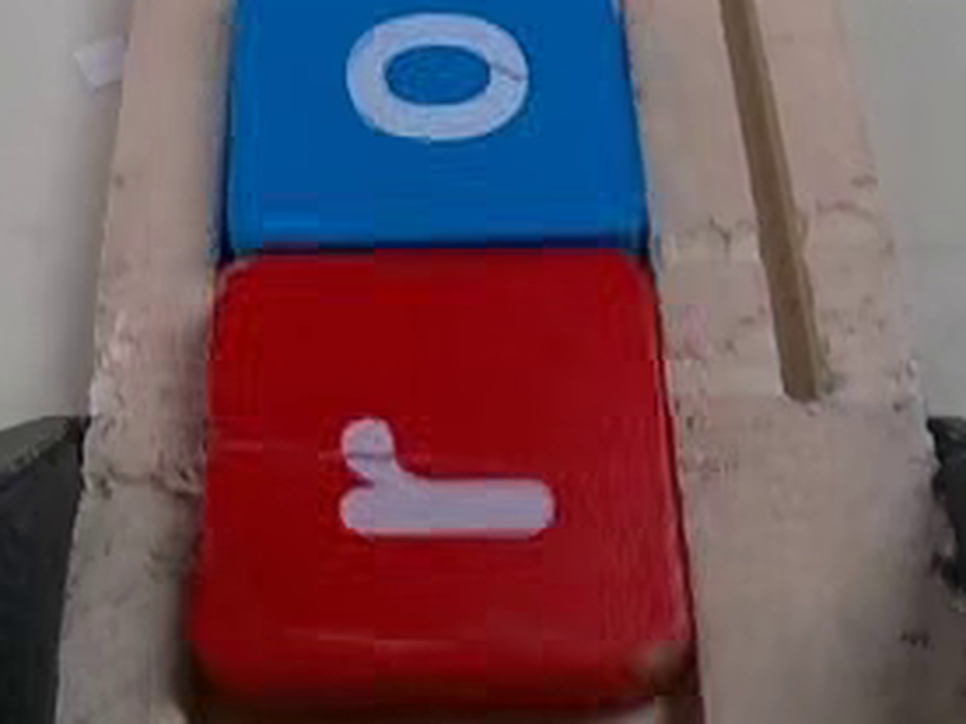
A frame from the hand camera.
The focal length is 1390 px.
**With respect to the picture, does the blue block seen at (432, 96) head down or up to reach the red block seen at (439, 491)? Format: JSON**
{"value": "down"}

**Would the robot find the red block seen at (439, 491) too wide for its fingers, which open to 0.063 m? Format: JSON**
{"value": false}

